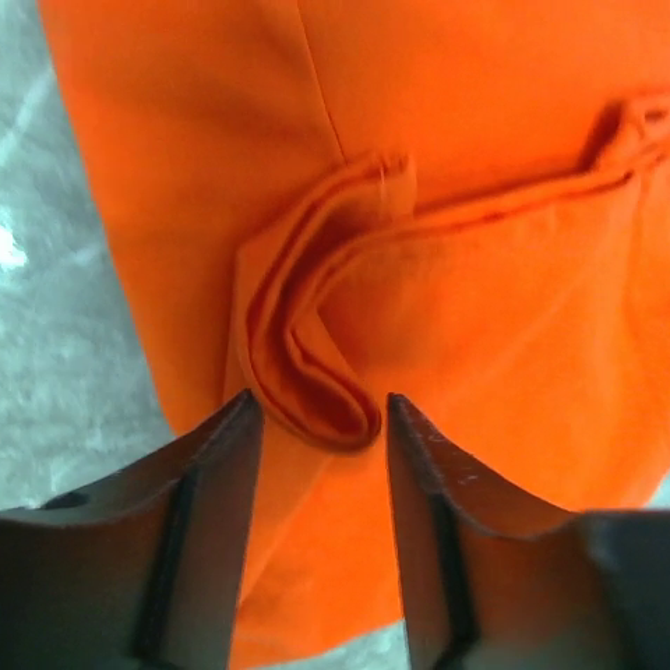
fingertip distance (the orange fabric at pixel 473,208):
7.1 cm
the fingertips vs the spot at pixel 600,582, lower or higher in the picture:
higher
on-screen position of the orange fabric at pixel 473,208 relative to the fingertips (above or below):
above
